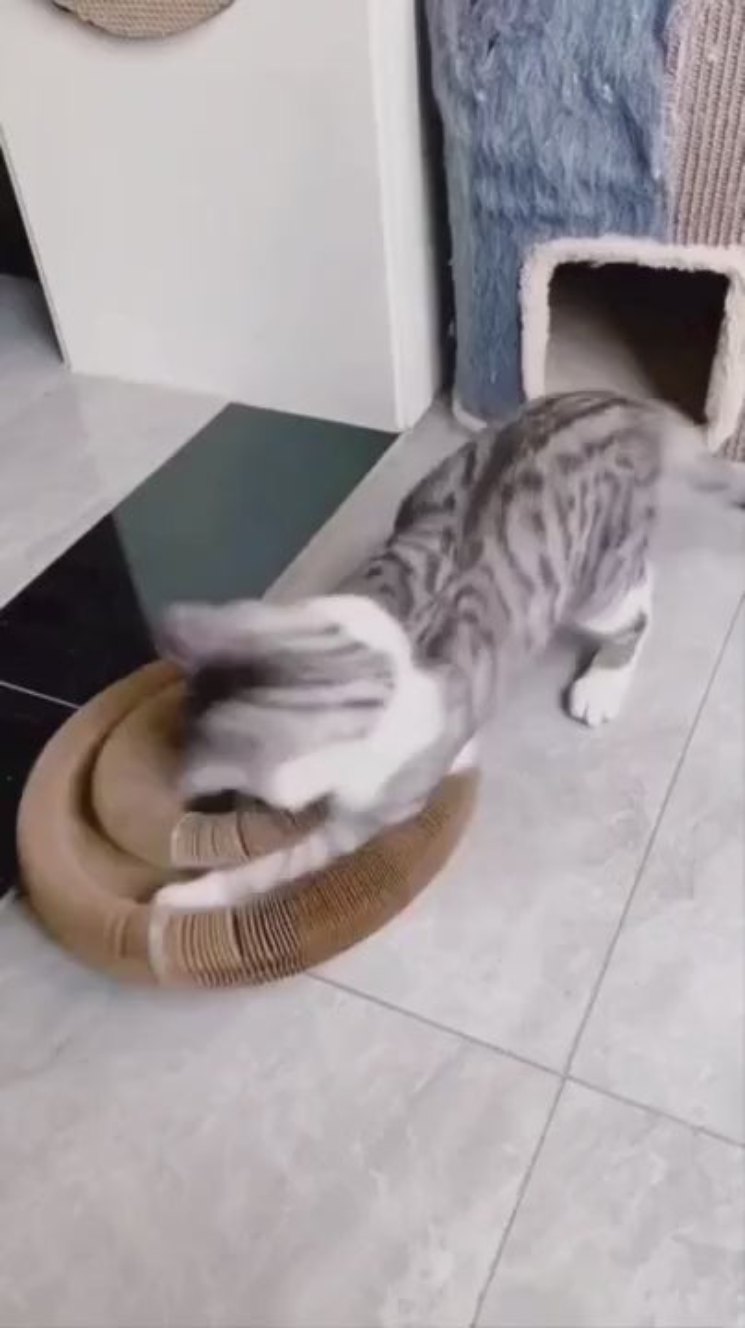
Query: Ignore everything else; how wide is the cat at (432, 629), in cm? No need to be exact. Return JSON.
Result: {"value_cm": 15}
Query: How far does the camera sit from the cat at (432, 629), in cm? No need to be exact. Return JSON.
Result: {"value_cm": 110}
